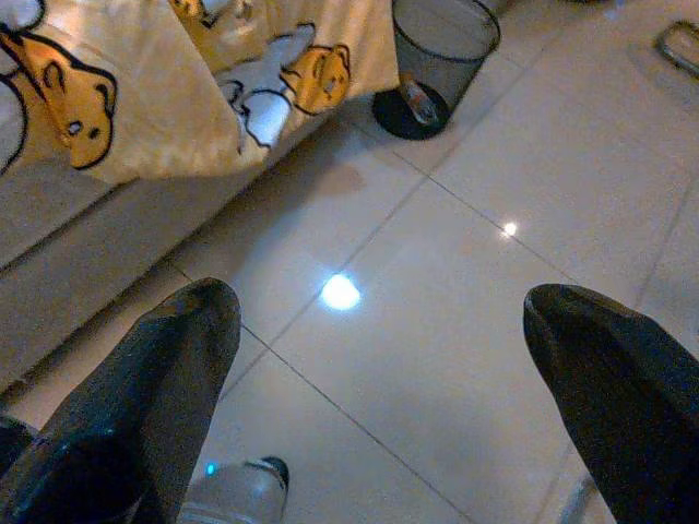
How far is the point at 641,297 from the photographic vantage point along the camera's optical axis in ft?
3.207

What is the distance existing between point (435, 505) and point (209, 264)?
582mm

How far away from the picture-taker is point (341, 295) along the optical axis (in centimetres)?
85.6

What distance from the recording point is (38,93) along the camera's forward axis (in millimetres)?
414

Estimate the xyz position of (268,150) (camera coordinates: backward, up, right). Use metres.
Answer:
(-0.705, 0.171, -0.132)

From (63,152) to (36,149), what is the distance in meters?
0.030

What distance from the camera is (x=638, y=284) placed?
3.245ft

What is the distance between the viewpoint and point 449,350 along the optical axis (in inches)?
33.58

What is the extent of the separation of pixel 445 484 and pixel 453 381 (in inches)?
6.93

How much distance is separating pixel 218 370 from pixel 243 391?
71.0 centimetres

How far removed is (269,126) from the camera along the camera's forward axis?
687 mm

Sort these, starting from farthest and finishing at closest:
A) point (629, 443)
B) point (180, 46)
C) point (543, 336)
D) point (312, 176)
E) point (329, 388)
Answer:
1. point (312, 176)
2. point (329, 388)
3. point (180, 46)
4. point (543, 336)
5. point (629, 443)

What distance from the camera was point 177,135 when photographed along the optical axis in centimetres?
49.9

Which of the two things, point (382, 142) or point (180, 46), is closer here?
point (180, 46)

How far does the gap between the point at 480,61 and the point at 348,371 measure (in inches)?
25.96

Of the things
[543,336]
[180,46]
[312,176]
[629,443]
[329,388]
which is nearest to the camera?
[629,443]

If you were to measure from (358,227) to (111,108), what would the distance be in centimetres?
56.4

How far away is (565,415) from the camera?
0.088m

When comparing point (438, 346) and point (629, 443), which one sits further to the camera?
point (438, 346)

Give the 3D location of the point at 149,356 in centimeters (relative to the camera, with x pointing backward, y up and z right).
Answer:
(-6.7, -1.5, -3.1)

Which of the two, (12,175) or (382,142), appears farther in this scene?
(382,142)

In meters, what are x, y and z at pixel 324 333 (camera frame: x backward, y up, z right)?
(-0.821, -0.143, -0.048)

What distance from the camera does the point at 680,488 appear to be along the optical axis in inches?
2.42
